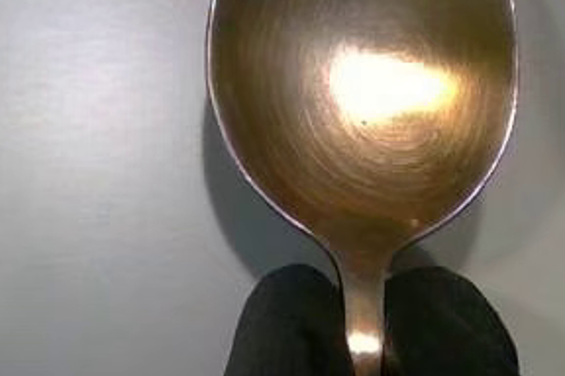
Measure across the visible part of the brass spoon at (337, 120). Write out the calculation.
True size: about 4.3 cm
Edges: (241, 171), (514, 28)
Size in the image = sqrt((514 - 241)^2 + (171 - 28)^2) = 308 px
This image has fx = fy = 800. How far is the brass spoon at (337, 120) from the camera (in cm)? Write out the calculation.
Distance = focal length * true size / size in the image = 800 * 4.3 / 308 = 11.2 cm
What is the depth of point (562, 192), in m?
0.124
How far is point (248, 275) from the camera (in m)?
0.118
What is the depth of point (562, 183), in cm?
12.4
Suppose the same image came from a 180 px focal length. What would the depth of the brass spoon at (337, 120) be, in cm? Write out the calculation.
Distance = focal length * true size / size in the image = 180 * 4.3 / 308 = 2.5 cm
